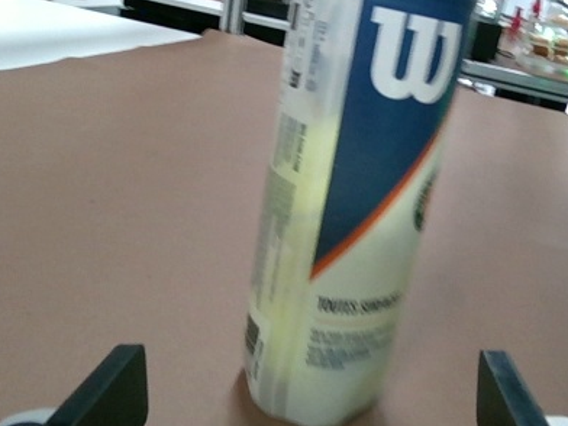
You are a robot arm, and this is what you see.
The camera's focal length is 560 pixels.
Could you figure out which of the surface at (216,202) and the can at (358,178) is farther away? Return JSON.
Answer:
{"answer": "surface at (216,202)"}
Need the camera-distance difference: the surface at (210,181) minus the surface at (38,381). (Unit: cm) Return JSON.
Answer:
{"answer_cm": 24.5}
When you look at this photo, can you tell me which of the two, the surface at (29,7) or the surface at (344,190), is positioned farther away from the camera that took it? Return JSON.
Answer:
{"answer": "surface at (29,7)"}
how about the surface at (425,100), is it farther than 10 centimeters from the camera
Return JSON.
Answer:
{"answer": true}
Depth reading at the surface at (238,341), in cm? Return JSON.
Answer:
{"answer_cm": 32.6}
